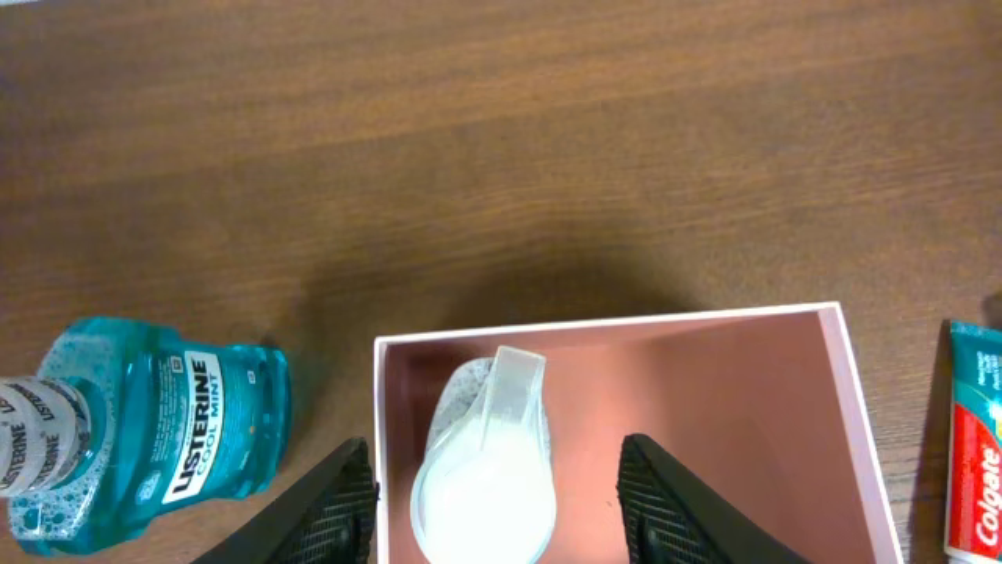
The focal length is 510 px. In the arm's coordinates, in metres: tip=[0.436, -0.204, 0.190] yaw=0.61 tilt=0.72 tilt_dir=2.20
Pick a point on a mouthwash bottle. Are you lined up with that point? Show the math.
Mouthwash bottle: at (144, 425)
Spot straight below the gripper: (500, 451)
Offset right in the image ≈ -0.123 m
Offset up in the image ≈ 0.004 m
Image right, in the arm's axes = (cos(yaw), sin(yaw)) = (cos(0.61), sin(0.61)) = (0.820, 0.573)
Image up, in the arm's axes = (-sin(yaw), cos(yaw)) = (-0.573, 0.820)
Move = offset right × image right + offset up × image up = -0.123 × (0.820, 0.573) + 0.004 × (-0.573, 0.820) = (-0.103, -0.067) m
Goal = tip + move = (0.436, -0.204) + (-0.103, -0.067) = (0.333, -0.271) m
Distance to move = √((-0.103)² + (-0.067)²) = 0.123 m
Lined up (within 0.02 m)? 0.123 ≥ 0.02, so no
